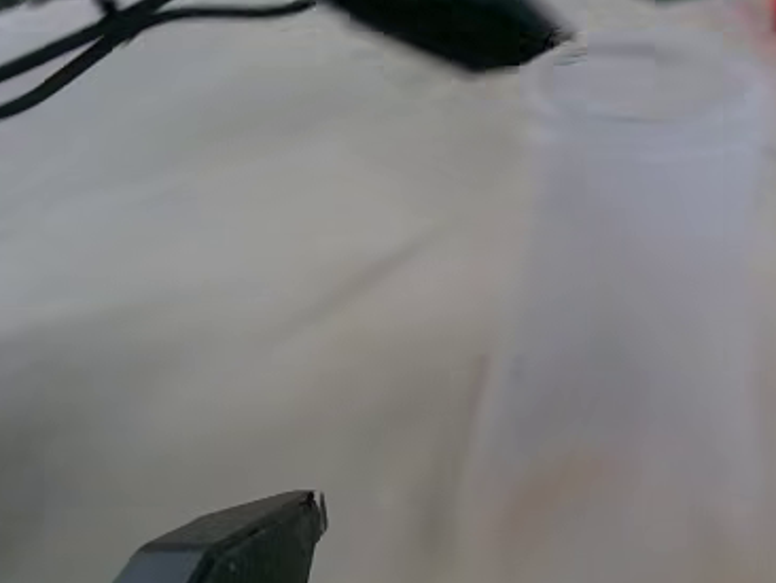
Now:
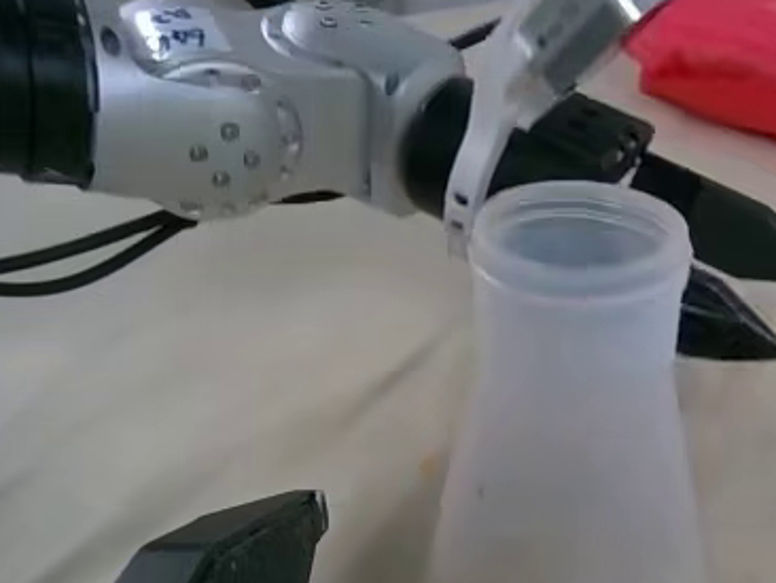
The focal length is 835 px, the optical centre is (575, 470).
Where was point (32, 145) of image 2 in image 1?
moved
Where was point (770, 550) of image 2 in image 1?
out of view
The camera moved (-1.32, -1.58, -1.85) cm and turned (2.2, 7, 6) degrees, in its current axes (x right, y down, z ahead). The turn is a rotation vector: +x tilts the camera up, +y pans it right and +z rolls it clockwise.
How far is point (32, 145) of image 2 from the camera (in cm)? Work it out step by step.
Match in image 1: it moved, so can't triangulate
Depth by eye ≈ 23.4 cm
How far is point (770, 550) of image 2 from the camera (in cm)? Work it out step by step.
Match in image 1: out of view, so can't triangulate
Depth by eye ≈ 28.0 cm
